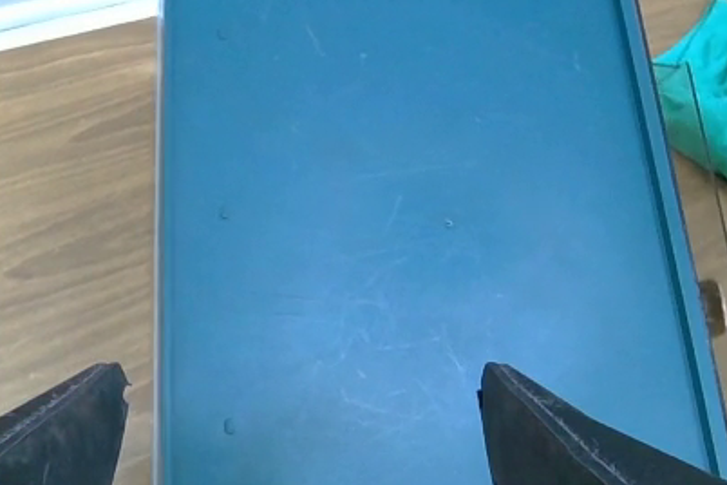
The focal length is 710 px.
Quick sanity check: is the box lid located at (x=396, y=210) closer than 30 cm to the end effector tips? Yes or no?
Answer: yes
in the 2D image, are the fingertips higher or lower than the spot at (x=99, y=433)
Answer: higher
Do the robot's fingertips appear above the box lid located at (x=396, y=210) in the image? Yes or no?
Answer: no
